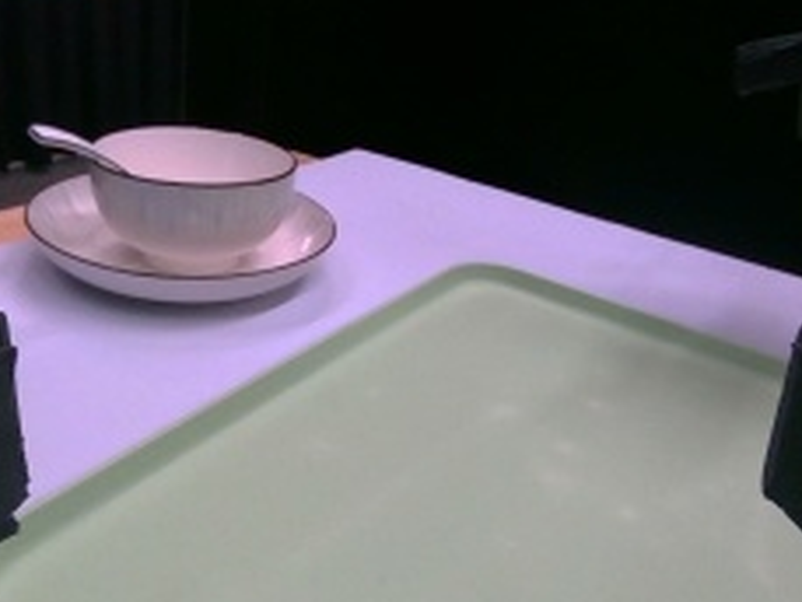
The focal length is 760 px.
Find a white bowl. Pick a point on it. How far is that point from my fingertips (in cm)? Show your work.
Where the fingertips would meet: pixel (387, 369), depth ≈ 11.4 cm
White bowl: pixel (194, 201), depth ≈ 38.3 cm
Ahead = object depth − fingertip depth = 38.3 − 11.4 = 26.9 cm
Right of the fingertips ≈ -7.4 cm
Down from the fingertips ≈ -6.7 cm
Straight-line distance = √(ahead² + right² + down²) = √(26.9² + (-7.4)² + (-6.7)²) = 28.7 cm
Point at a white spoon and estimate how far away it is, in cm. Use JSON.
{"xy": [50, 134], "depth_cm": 39.0}
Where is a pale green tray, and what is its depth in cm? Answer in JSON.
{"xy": [453, 540], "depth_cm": 27.3}
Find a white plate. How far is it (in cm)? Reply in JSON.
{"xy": [124, 278], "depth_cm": 38.0}
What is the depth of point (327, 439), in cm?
31.9
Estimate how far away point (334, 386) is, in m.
0.354
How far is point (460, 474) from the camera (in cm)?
30.7
